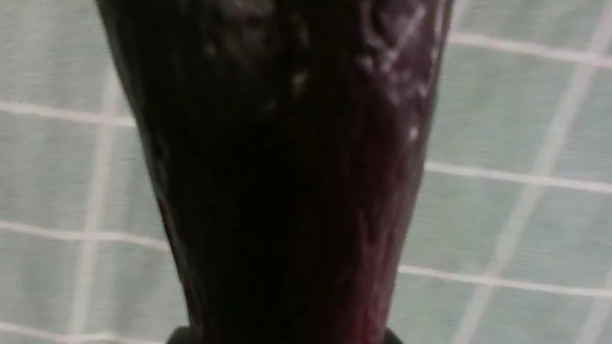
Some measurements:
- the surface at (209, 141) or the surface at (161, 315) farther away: The surface at (161, 315)
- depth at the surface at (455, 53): 20.1 centimetres
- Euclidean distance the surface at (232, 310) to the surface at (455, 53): 14.4 centimetres
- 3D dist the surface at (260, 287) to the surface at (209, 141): 1.9 centimetres
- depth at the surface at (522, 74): 20.6 centimetres
